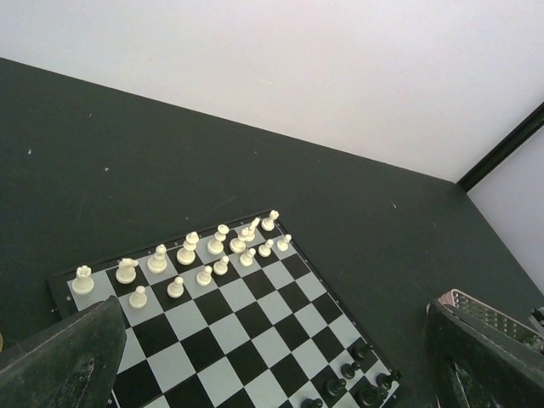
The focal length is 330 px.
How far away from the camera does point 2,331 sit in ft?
0.878

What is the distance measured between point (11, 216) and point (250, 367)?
0.926 feet

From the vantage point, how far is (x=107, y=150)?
44.8 centimetres

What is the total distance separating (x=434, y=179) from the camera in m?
0.833

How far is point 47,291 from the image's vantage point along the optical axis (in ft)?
0.985

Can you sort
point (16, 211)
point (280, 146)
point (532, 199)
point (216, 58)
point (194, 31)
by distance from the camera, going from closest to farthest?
1. point (16, 211)
2. point (194, 31)
3. point (216, 58)
4. point (280, 146)
5. point (532, 199)

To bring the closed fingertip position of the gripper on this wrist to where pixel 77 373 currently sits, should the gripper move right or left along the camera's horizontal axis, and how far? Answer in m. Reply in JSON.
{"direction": "left", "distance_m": 0.046}

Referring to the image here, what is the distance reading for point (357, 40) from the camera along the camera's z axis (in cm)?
57.9

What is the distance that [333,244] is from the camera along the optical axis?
0.507 metres

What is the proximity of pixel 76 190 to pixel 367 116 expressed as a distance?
56.1 cm

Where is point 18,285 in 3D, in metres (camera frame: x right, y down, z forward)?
(-0.228, 0.070, 0.294)

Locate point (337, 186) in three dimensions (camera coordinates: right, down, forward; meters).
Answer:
(0.120, -0.037, 0.623)

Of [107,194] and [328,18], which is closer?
[107,194]

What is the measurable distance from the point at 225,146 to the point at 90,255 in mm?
290

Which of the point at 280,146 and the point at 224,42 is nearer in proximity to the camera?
the point at 224,42

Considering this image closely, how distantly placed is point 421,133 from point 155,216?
629mm

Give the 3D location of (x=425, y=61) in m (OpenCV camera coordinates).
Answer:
(0.290, -0.276, 0.631)

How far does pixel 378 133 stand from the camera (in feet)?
2.445

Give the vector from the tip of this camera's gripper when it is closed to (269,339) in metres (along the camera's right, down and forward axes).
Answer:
(-0.005, 0.104, 0.246)

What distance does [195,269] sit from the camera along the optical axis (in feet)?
1.183

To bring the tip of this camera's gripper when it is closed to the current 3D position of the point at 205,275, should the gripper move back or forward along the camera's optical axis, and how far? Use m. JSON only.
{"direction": "forward", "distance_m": 0.250}

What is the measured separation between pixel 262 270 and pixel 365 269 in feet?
0.596

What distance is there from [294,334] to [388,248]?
0.270 m

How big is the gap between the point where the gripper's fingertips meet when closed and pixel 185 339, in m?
0.244

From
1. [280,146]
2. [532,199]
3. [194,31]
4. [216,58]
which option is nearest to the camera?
[194,31]

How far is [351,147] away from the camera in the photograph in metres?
0.761

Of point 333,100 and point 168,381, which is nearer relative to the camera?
point 168,381
